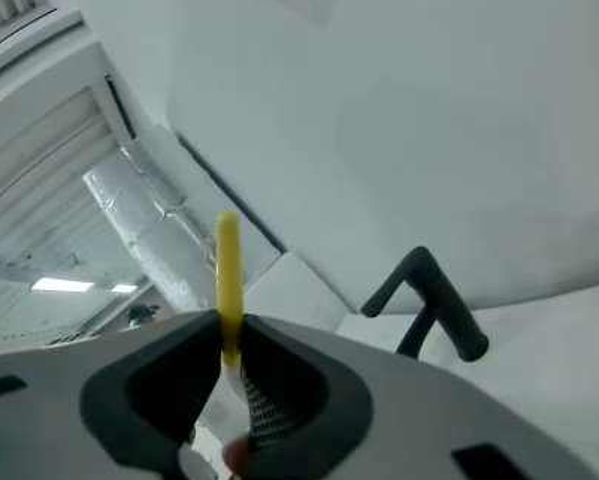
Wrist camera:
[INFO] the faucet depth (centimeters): 26
